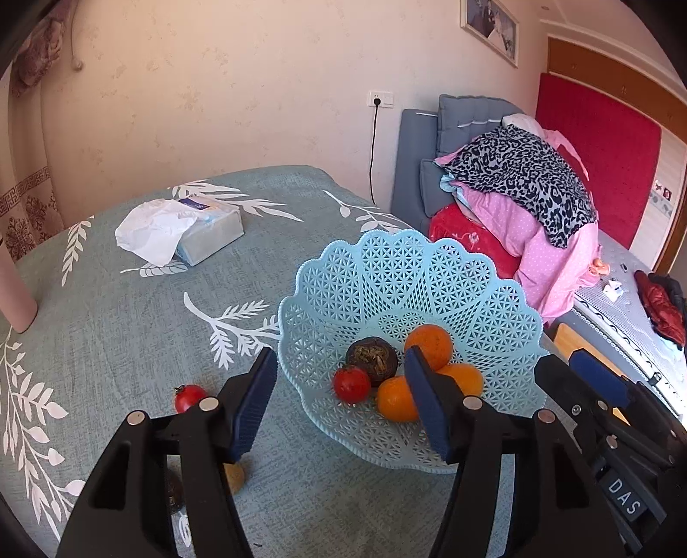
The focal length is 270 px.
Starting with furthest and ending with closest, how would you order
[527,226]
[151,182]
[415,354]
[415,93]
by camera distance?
[415,93] → [527,226] → [151,182] → [415,354]

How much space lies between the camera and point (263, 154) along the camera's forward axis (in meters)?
1.010

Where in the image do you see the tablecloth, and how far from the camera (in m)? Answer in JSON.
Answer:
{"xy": [128, 326], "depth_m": 0.208}

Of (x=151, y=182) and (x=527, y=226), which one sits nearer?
(x=151, y=182)

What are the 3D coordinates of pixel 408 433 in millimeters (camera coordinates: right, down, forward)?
(45, 106, 157)

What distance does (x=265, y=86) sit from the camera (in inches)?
32.76

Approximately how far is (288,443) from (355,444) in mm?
64

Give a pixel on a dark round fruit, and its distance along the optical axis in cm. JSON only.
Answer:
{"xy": [372, 357], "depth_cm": 18.8}

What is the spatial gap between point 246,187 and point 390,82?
1188mm

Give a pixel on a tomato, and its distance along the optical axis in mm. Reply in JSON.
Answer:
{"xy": [351, 383], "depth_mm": 168}

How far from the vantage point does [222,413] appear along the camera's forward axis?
0.230 ft

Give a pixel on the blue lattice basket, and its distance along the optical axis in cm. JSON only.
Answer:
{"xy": [387, 266], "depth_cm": 26.4}

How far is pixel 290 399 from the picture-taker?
0.185m

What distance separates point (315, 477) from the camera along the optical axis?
0.461ft

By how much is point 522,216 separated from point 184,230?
4.014 feet

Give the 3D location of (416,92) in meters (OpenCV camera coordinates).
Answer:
(0.428, -1.093, 1.233)

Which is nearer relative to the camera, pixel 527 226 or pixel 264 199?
pixel 264 199

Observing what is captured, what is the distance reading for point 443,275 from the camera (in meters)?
0.260

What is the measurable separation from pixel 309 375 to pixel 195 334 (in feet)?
0.419

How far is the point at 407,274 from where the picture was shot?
266 millimetres

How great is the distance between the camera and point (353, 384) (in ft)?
0.549
